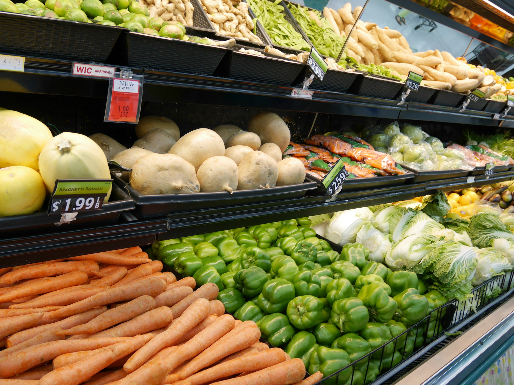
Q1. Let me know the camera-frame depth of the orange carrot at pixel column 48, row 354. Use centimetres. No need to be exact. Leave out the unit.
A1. 65

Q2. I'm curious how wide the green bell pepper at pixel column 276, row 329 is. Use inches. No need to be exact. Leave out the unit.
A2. 3

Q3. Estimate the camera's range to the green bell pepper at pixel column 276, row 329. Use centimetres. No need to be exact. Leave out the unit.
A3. 86

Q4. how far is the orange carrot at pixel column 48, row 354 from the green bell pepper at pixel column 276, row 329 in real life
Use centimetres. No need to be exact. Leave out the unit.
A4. 42

